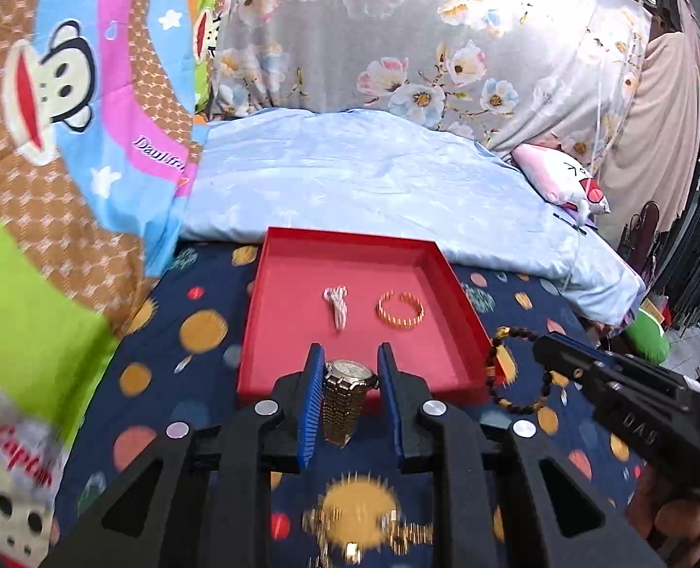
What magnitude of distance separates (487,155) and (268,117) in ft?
2.853

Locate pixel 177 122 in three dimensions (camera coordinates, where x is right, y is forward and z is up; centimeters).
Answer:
(-35.9, 47.3, 33.2)

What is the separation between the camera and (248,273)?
0.379 m

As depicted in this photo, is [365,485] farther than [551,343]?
Yes

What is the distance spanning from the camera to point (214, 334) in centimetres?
29.4

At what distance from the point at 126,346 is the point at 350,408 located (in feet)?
0.909

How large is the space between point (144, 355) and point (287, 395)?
26.2 cm

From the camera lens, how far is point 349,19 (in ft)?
2.349

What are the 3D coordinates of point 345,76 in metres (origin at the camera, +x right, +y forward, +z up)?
(-0.017, 0.900, 0.760)

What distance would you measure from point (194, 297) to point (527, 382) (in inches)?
16.68

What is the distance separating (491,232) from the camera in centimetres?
53.8

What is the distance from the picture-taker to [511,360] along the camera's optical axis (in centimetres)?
33.5

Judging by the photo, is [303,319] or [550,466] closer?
[550,466]

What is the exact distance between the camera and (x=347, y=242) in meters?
0.408

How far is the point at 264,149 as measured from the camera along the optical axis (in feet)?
2.131

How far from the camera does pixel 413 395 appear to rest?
3.33 inches

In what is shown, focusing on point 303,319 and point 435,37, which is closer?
point 303,319
